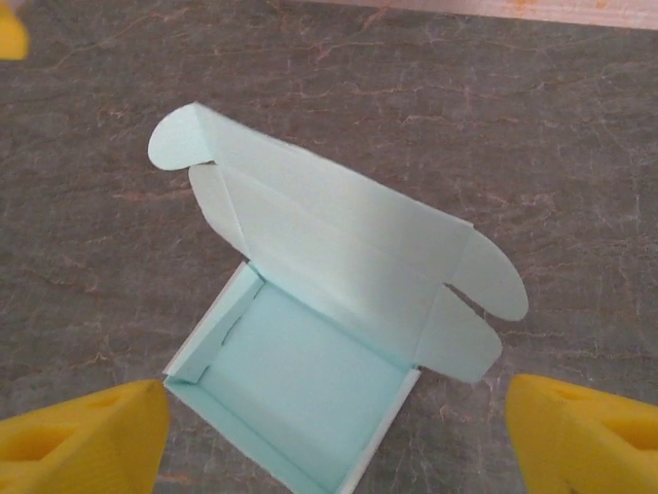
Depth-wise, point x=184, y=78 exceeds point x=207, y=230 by 0.096 m.
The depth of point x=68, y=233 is 0.412 m.
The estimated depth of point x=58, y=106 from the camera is 0.501 m.
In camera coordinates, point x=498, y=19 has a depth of 0.425 m.
